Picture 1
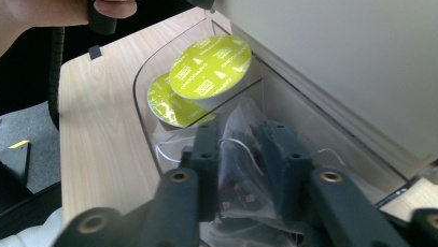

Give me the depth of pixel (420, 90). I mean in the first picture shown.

About 6.3 cm.

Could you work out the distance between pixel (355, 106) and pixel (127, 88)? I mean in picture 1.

Just about 31.8 cm.

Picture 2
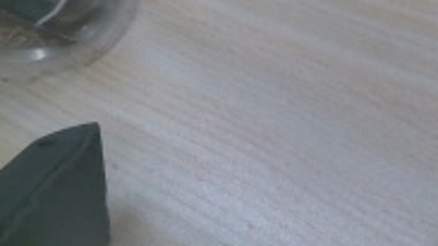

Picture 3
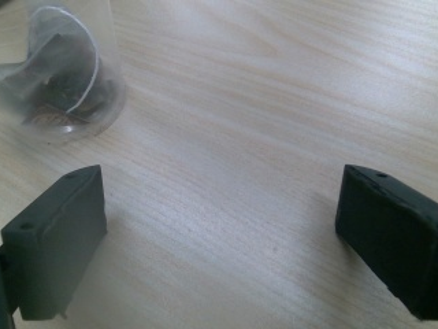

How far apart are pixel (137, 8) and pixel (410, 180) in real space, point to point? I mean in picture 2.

Roughly 7.8 cm in a straight line.

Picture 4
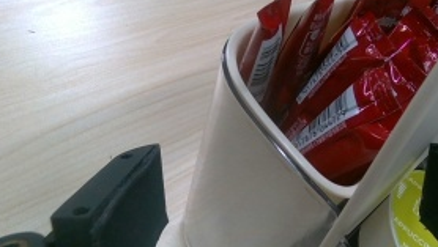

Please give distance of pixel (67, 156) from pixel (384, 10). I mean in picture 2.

approx 8.5 cm

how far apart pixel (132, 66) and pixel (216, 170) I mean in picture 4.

Roughly 18.6 cm in a straight line.

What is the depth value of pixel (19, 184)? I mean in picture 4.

Maybe 21.5 cm.

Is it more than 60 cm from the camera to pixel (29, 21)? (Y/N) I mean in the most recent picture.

N

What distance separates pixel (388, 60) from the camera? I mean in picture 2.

Around 12.0 cm.

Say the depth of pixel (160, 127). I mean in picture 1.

Close to 15.2 cm.

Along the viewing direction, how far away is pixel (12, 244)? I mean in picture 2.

The depth is 6.5 cm.

